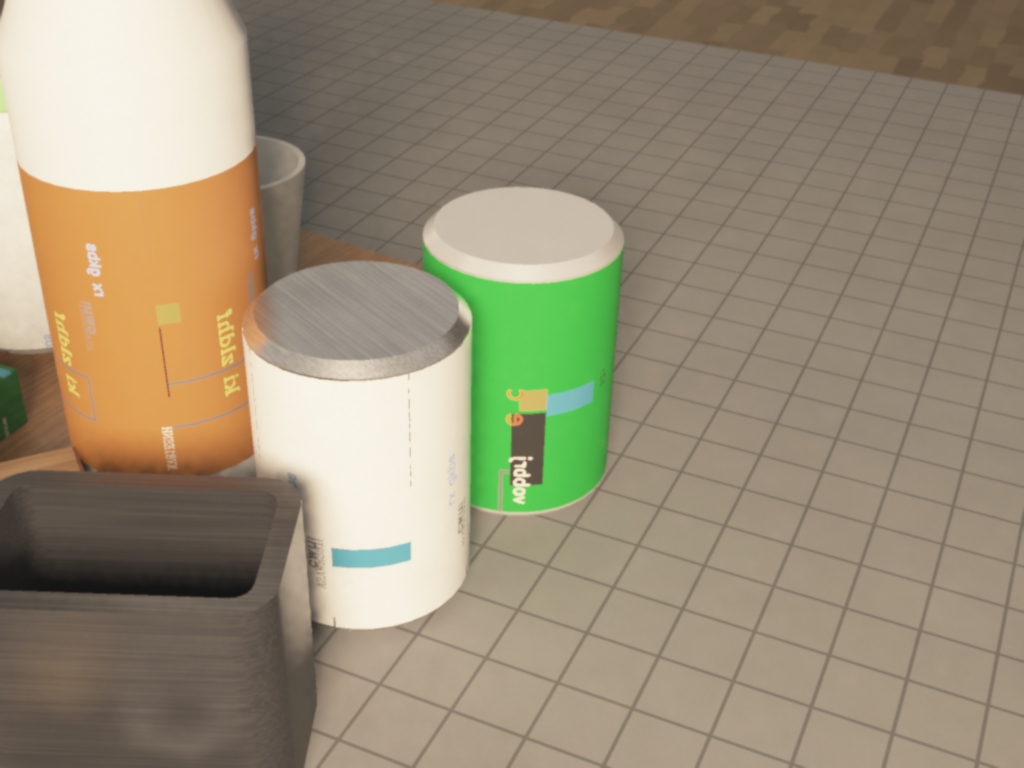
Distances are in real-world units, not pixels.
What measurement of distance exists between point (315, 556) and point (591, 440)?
0.123m

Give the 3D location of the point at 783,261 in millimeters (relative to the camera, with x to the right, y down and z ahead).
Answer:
(147, -66, 695)

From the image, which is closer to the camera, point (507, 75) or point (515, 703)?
point (515, 703)

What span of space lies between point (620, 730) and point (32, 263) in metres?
0.333

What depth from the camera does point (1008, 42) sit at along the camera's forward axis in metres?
3.604

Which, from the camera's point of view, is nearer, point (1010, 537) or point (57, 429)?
point (1010, 537)

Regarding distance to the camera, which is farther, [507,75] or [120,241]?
[507,75]

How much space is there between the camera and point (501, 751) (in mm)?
402

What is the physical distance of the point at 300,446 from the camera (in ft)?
1.323

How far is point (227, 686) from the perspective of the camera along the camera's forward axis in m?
0.346

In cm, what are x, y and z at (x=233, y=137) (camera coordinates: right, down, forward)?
(-8.8, -7.8, 40.4)

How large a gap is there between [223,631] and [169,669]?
0.070 feet

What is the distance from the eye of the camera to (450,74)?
0.937 m

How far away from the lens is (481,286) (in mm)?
447

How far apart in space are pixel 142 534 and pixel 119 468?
0.219 feet

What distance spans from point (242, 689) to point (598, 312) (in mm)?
189

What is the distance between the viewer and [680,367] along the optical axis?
1.967ft

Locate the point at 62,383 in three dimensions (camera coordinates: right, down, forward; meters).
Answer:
(-0.156, 0.000, 0.446)

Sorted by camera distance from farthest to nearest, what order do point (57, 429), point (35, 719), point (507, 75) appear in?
point (507, 75), point (57, 429), point (35, 719)

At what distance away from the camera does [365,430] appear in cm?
39.6

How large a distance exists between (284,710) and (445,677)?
7.9 cm

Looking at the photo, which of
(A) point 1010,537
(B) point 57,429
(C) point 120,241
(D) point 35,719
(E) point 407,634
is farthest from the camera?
(B) point 57,429

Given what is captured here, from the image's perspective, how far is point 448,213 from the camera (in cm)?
47.7
